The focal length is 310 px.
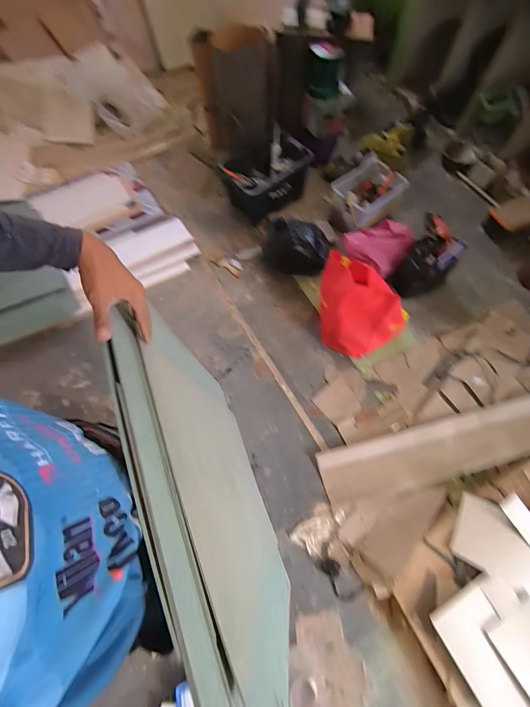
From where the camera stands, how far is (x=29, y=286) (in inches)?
55.20

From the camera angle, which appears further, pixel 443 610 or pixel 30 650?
pixel 443 610

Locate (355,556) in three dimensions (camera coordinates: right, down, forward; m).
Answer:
(0.326, 0.730, 1.128)

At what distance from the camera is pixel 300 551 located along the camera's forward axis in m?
1.147

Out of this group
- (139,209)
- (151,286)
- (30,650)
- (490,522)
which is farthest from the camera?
(139,209)

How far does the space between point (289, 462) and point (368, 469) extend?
0.309m

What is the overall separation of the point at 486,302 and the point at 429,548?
1.118 m

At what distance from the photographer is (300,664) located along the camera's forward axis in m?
1.032

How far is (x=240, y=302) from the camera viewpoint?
61.66 inches

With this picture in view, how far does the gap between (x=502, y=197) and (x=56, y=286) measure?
7.526 feet

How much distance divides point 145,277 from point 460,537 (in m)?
1.730

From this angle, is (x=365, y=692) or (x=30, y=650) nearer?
(x=30, y=650)

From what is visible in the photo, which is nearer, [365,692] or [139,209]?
[365,692]

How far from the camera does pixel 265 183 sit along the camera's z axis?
1553 millimetres

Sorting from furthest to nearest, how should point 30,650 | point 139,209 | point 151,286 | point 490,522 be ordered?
point 139,209, point 151,286, point 490,522, point 30,650

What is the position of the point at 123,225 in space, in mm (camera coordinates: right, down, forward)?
(-781, -703, 1728)

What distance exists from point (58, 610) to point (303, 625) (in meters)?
1.131

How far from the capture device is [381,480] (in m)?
1.213

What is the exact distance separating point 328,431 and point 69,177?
6.641 feet

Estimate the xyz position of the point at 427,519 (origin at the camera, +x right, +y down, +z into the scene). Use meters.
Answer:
(0.594, 0.605, 1.146)

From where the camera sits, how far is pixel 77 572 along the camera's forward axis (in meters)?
0.277

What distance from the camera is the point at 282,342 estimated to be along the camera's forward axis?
59.08 inches

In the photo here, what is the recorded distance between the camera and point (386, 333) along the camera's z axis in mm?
1325
